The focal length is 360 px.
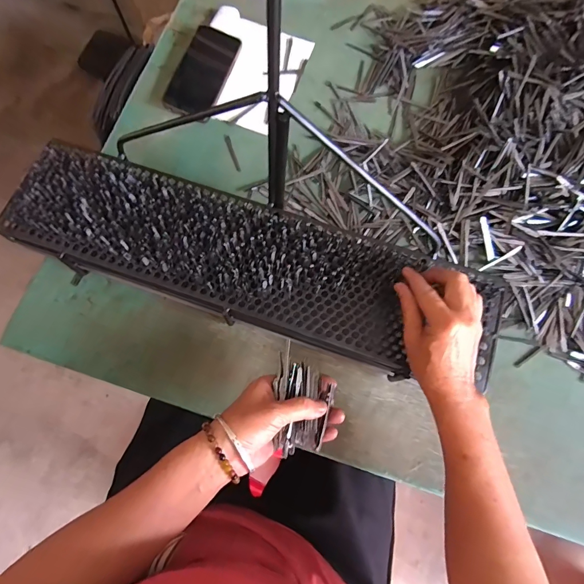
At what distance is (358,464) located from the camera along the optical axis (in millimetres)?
433

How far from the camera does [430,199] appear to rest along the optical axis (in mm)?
525

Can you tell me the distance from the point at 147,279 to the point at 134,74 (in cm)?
38.6

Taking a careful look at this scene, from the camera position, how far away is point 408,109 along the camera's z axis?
0.588 metres

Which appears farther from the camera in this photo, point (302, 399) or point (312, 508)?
point (312, 508)

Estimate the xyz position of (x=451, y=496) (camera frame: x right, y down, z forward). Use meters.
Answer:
(0.148, 0.191, 0.329)

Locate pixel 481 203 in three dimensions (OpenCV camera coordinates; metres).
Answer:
(0.266, -0.124, 0.515)

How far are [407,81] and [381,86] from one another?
43mm

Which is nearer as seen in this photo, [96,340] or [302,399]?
[302,399]

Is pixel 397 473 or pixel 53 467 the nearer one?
pixel 397 473

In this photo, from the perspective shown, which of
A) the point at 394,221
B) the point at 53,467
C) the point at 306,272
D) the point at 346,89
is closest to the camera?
the point at 306,272

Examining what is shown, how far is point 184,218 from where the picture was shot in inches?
16.70

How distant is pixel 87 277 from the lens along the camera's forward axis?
0.482m

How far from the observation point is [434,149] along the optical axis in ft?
1.811

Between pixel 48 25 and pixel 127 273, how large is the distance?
1450mm

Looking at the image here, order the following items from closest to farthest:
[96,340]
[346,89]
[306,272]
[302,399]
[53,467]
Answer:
[302,399]
[306,272]
[96,340]
[346,89]
[53,467]

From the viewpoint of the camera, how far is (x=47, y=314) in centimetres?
46.6

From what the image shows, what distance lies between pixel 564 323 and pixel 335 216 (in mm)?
337

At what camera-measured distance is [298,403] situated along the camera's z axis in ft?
1.091

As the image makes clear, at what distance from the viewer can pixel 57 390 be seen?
1005 mm

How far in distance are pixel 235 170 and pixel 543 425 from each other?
1.790 feet

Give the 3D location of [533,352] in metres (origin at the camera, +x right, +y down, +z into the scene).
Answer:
(0.319, 0.081, 0.480)

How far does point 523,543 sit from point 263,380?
257mm
